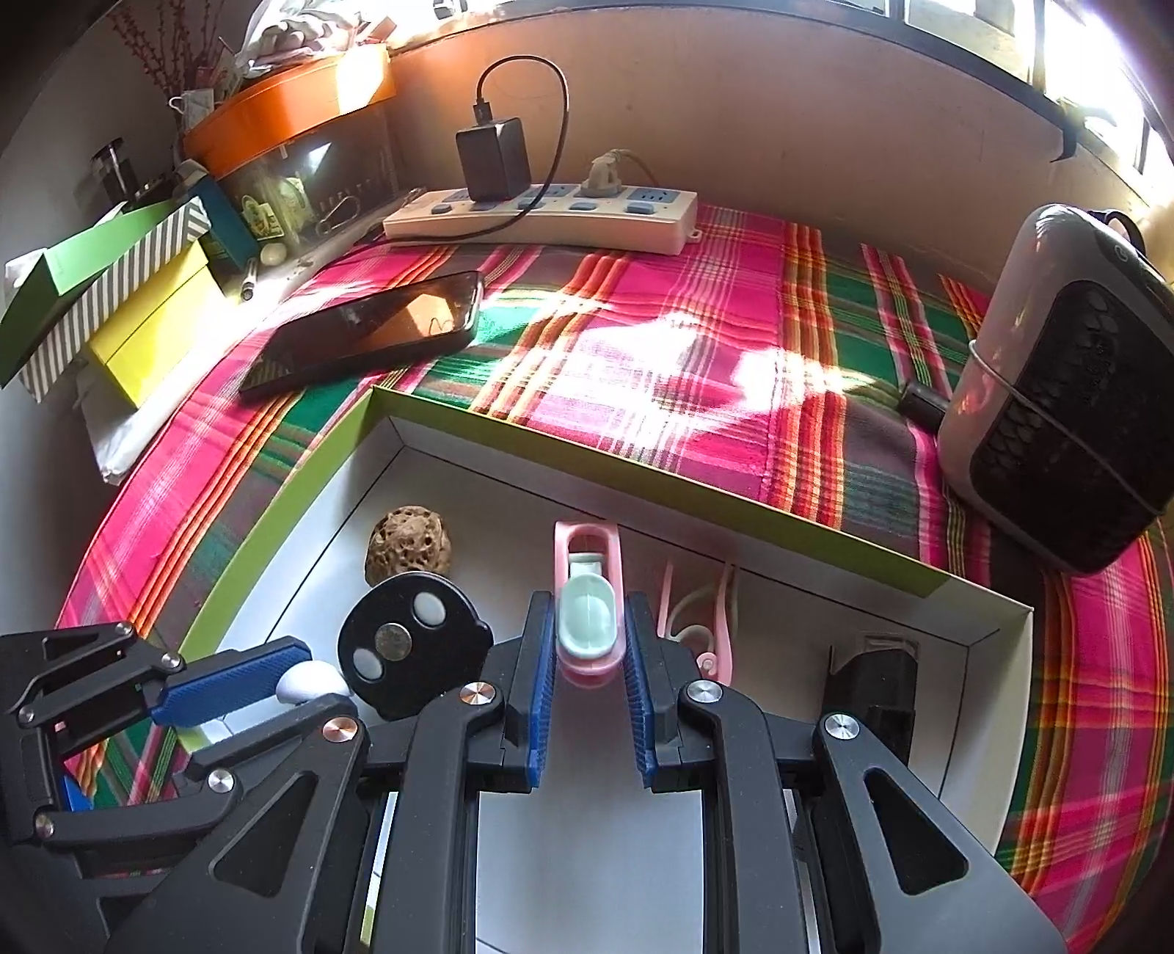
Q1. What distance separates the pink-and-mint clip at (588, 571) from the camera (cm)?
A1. 12.1

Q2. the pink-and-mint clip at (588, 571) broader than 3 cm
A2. No

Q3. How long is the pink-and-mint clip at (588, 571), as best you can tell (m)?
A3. 0.044

